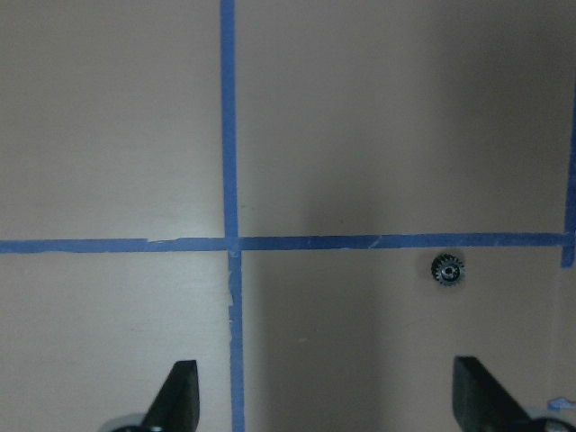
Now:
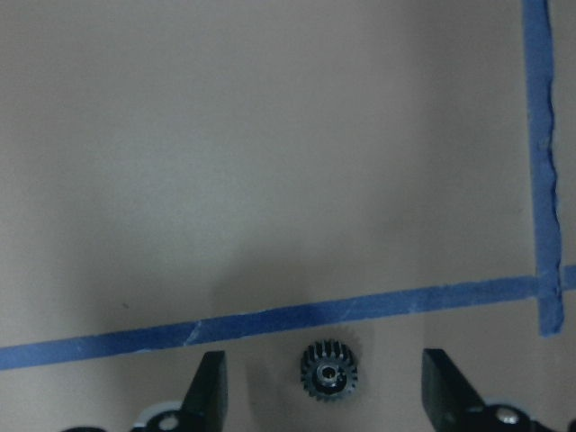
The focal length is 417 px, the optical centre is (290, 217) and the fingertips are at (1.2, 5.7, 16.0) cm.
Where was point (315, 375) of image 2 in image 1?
[441, 271]
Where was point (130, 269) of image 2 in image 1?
[347, 200]
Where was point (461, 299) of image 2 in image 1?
[522, 241]
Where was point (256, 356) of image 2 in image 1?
[408, 259]
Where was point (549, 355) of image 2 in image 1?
[564, 280]
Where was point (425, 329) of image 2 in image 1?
[501, 256]
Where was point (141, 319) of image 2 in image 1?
[348, 229]
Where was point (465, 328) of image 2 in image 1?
[522, 258]
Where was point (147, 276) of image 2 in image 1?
[355, 205]
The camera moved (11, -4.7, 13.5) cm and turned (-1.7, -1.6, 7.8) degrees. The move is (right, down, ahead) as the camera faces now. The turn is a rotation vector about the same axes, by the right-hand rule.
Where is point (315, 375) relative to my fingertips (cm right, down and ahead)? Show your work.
In image 1: (441, 271)
Lens distortion: small
With the camera's turn undone = (441, 271) rotated by (1.7, 1.6, -7.8) degrees = (459, 237)
Parallax in x = 459 - 315 = 144 px
Pixels from centre = 459 - 290 = 169 px
Depth = (focal length * move right - pixels from centre * move ahead) / parallax = (417 * 11 - 169 * 13.5) / 144 = (4587 - 2281.5) / 144 = 2305.5 / 144 = 16.0 cm
Right of the camera = (x - centre x) * depth / focal length = (315 - 290) * 16.0 / 417 = 1.0 cm
Down from the camera = (y - centre y) * depth / focal length = (375 - 217) * 16.0 / 417 = 6.1 cm
From the fingertips = (right, down, depth) - fingertips = (1.0, 6.1, 16.0) - (1.2, 5.7, 16.0) = (-0.2, 0.4, 0.0) cm
Between the fingers? yes
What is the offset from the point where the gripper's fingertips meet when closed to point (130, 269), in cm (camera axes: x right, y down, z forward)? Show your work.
In image 1: (347, 200)
Lens distortion: small
With the camera's turn undone = (347, 200) rotated by (1.7, 1.6, -7.8) degrees = (355, 179)
Parallax in x = 355 - 130 = 225 px
Pixels from centre = 355 - 290 = 65 px
Depth = (focal length * move right - pixels from centre * move ahead) / parallax = (417 * 11 - 65 * 13.5) / 225 = (4587 - 877.5) / 225 = 3709.5 / 225 = 16.5 cm
Right of the camera = (x - centre x) * depth / focal length = (130 - 290) * 16.5 / 417 = -6.3 cm
Down from the camera = (y - centre y) * depth / focal length = (269 - 217) * 16.5 / 417 = 2.1 cm
From the fingertips = (right, down, depth) - fingertips = (-6.3, 2.1, 16.5) - (1.2, 5.7, 16.0) = (-7.5, -3.6, 0.5) cm
Between the fingers? no
